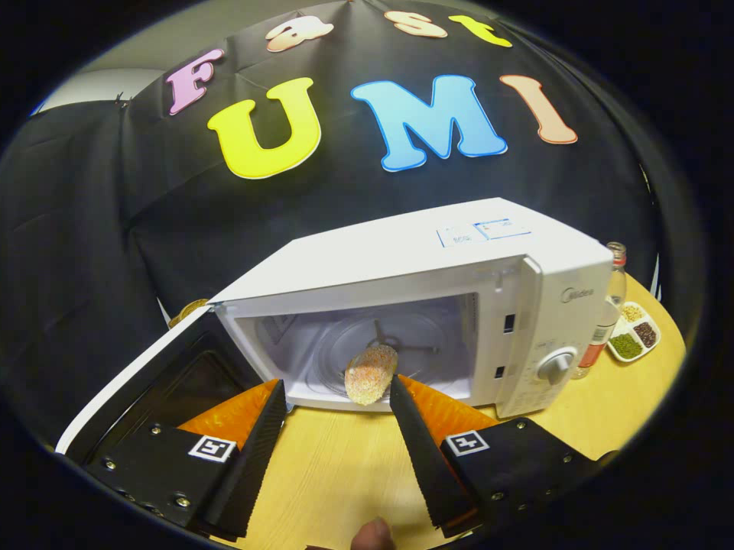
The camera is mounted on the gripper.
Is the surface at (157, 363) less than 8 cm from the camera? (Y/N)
N
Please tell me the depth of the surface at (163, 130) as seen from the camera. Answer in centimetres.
44.0 cm from the camera.
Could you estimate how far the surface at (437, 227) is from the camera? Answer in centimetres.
Approximately 29.3 cm.
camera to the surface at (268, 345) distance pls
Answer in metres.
Around 0.308 m.
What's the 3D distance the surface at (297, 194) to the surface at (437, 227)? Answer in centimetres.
Straight line: 43.0 cm.
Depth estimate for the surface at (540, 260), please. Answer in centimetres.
Estimated at 14.5 cm.
